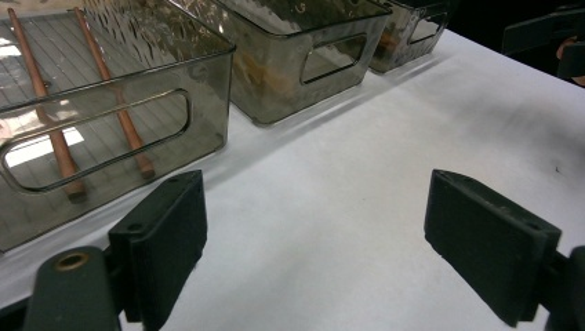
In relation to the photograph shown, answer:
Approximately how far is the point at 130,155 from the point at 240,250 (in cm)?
7.9

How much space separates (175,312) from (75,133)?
133 mm

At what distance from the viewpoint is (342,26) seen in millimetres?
231

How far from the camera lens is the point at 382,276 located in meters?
0.17

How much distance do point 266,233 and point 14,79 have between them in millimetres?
230

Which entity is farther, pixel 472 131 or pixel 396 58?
pixel 396 58

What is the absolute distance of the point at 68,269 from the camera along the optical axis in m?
0.06

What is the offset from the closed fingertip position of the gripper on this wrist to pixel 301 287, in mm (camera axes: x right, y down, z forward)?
(-5, 58, 46)

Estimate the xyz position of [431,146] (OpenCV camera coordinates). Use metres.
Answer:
(0.127, -0.017, 0.273)

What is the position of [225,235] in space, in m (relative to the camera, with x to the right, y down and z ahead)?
(-0.039, 0.040, 0.173)

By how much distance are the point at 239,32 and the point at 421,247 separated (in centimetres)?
18.9

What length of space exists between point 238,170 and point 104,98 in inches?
3.80

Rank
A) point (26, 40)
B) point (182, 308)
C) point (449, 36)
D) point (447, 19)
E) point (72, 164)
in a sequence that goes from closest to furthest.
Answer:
point (182, 308)
point (72, 164)
point (26, 40)
point (447, 19)
point (449, 36)

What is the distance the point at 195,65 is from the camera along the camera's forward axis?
0.15 metres

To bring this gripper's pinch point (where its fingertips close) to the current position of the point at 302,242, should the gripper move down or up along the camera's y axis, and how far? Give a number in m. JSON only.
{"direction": "down", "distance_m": 0.038}

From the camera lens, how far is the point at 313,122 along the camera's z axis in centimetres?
26.4

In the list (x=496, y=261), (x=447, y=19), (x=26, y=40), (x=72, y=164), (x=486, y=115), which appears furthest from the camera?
(x=447, y=19)

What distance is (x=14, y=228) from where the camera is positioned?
0.14m

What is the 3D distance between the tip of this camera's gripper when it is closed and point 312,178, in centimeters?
10.3

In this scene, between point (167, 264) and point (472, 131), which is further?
point (472, 131)

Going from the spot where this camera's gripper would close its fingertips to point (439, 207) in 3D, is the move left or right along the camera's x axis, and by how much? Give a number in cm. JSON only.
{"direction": "right", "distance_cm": 3.2}

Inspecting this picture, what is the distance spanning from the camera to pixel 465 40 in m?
0.50

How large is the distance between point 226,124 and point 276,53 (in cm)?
5.9

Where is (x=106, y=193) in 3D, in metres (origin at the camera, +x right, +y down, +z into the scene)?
(-0.102, 0.015, 0.164)

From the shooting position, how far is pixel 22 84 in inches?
8.86

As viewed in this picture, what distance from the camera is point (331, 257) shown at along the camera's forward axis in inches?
6.93

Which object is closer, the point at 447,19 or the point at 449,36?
the point at 447,19
